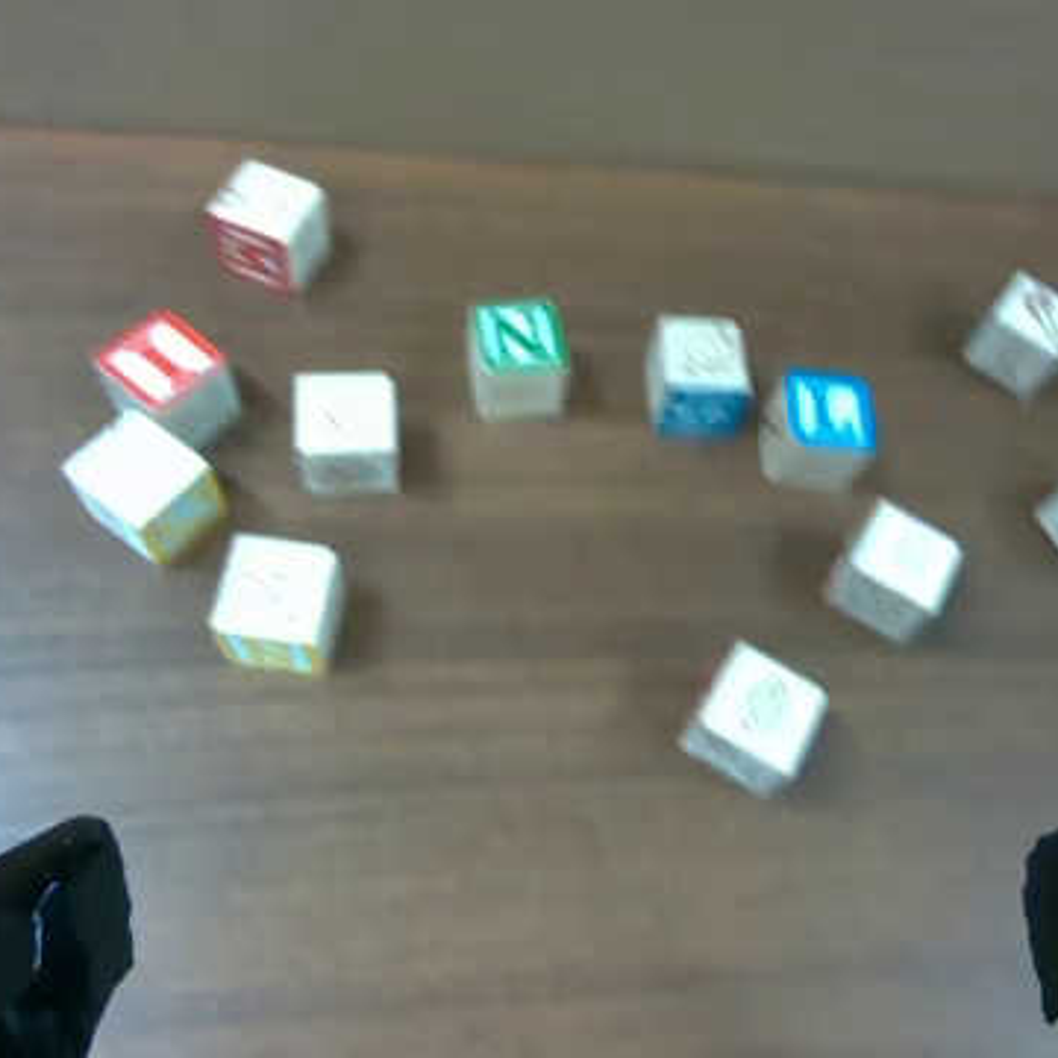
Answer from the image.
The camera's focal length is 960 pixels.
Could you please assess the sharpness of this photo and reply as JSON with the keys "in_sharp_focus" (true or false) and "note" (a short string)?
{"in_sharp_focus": false, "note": "The image is soft and somewhat blurry, with fine details hard to make out."}
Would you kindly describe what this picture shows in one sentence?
Several mostly white letter blocks, some with red, green, blue or yellow faces, are scattered on a brown wood-grain surface, with black gripper fingers visible at the lower left and right edges.
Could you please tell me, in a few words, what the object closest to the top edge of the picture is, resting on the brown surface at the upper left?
A white block with a red lettered side.
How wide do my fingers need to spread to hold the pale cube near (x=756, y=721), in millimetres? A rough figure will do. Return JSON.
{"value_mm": 34}
